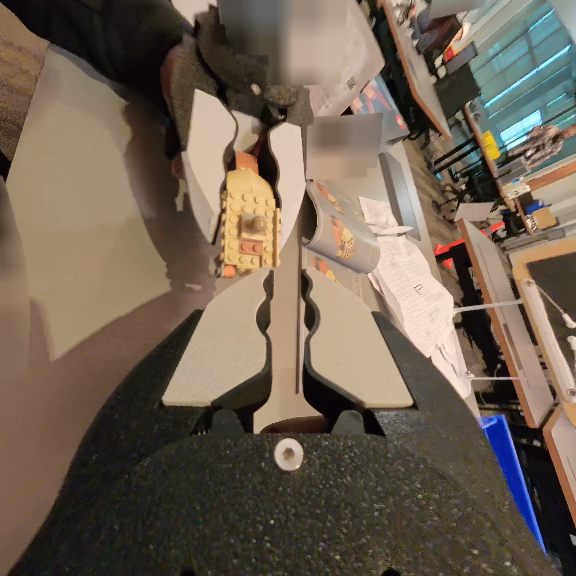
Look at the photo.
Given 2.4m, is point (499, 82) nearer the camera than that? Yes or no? No
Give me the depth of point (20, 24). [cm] It's roughly 91.9cm from the lens.
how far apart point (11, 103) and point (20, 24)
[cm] 37.4cm or so.
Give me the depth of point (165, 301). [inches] It's 8.0in away.
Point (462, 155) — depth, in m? 3.940m, roughly.
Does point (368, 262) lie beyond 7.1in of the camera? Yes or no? Yes
